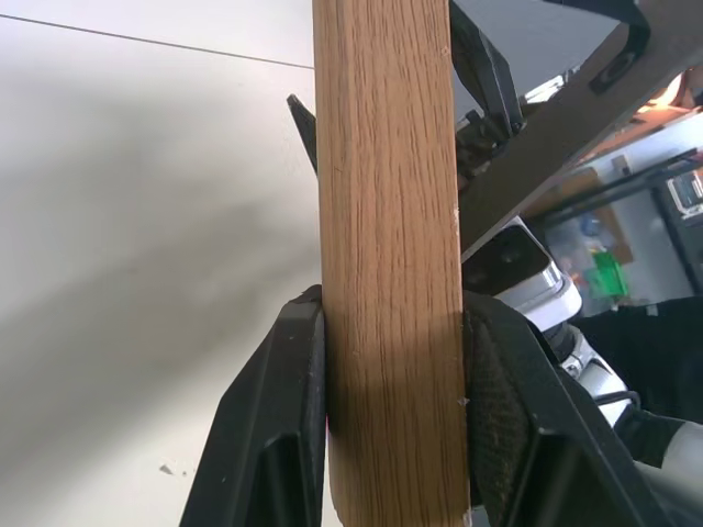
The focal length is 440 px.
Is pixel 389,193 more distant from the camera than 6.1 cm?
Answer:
Yes.
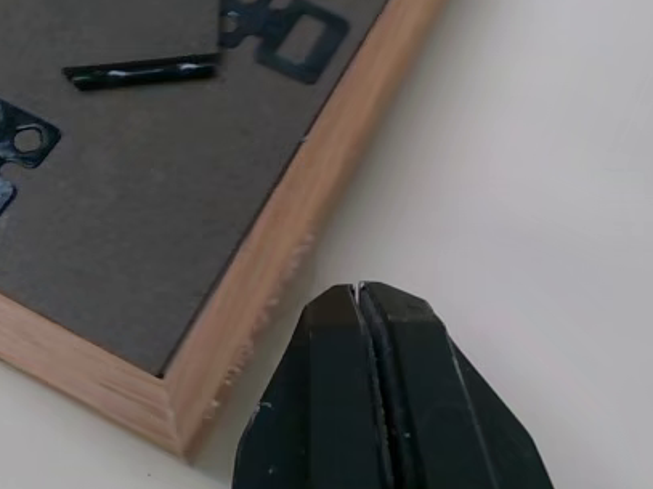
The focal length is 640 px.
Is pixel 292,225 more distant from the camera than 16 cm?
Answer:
No.
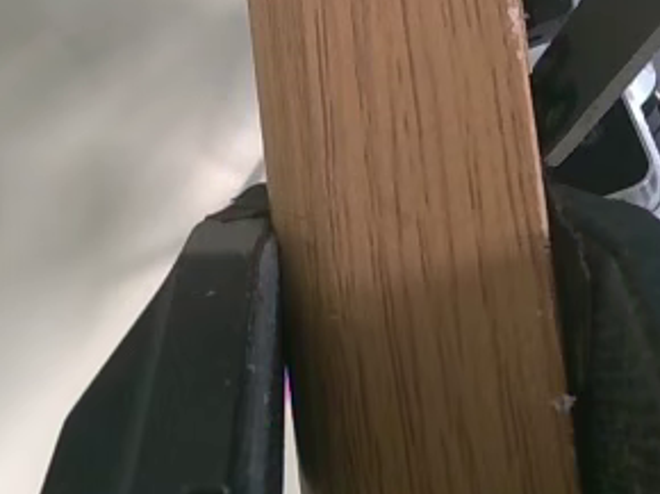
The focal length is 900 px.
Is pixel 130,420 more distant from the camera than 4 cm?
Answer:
Yes.
